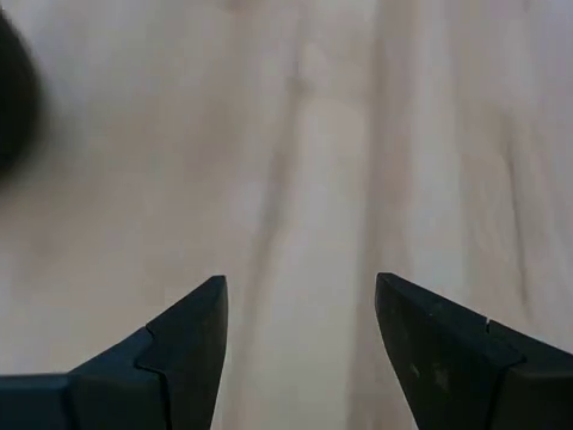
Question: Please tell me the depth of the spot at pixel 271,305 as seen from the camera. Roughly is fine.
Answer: 17 centimetres.

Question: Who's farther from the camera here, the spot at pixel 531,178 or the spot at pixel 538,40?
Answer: The spot at pixel 538,40.

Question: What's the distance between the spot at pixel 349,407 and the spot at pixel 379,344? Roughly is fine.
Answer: 3 centimetres.

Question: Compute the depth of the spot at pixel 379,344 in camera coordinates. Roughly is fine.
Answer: 16 centimetres.

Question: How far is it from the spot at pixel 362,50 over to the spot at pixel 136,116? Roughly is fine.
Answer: 15 centimetres.

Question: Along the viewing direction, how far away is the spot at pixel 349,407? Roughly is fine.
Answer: 15 centimetres.

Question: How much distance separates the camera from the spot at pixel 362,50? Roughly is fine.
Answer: 25 centimetres.

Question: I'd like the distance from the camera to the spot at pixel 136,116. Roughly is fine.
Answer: 22 centimetres.

